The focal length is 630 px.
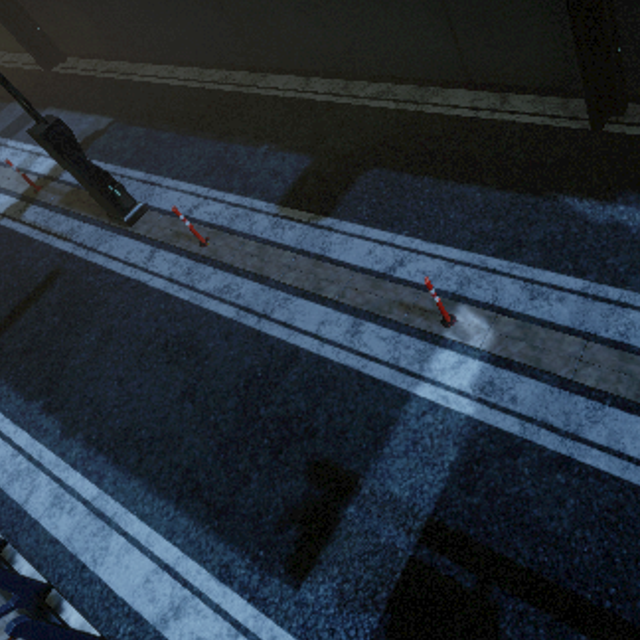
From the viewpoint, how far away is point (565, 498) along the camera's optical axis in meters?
6.72

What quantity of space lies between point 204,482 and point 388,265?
378 centimetres

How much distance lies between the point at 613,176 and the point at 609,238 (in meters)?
1.16

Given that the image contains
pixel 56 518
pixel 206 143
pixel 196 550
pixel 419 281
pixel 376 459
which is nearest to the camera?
pixel 376 459

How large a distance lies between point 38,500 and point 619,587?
7758 millimetres

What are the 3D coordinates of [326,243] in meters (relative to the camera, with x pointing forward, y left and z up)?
(10.50, -0.15, 1.29)

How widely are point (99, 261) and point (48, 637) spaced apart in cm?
694

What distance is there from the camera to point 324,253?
10435 millimetres

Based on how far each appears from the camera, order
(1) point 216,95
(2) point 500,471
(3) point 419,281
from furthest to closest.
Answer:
1. (1) point 216,95
2. (3) point 419,281
3. (2) point 500,471

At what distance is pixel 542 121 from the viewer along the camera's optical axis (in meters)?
9.80

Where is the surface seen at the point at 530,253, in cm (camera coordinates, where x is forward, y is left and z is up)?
(851, -296, 92)

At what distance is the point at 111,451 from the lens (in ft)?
33.1

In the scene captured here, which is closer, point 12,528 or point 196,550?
point 196,550

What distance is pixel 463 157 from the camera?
1018 cm

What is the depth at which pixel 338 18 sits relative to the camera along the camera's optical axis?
1181 cm

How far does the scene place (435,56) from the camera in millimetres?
11094

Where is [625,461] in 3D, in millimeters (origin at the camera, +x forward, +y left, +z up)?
(6592, -3229, -1475)

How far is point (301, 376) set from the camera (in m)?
9.24

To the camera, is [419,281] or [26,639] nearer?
[26,639]

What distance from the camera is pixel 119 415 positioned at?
34.2 ft

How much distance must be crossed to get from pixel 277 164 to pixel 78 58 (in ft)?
38.1

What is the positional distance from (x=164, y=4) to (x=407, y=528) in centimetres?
1340

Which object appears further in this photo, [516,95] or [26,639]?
[516,95]
